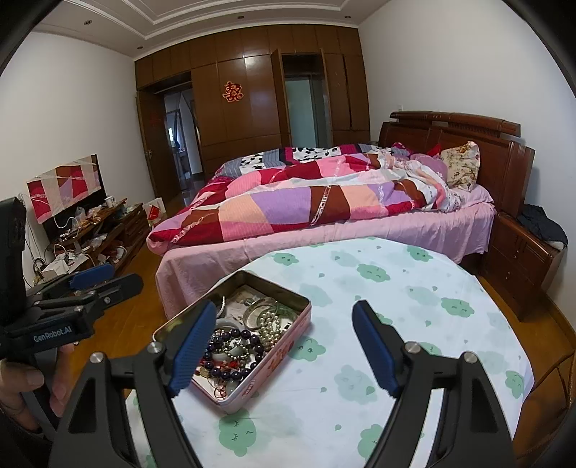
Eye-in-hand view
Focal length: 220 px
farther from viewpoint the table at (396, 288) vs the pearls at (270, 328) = The table
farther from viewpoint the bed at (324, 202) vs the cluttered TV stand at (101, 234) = The cluttered TV stand
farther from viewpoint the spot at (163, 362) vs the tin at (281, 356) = The tin at (281, 356)
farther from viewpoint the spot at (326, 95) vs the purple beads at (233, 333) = The spot at (326, 95)
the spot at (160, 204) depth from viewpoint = 2.825 metres
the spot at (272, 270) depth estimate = 0.449 metres
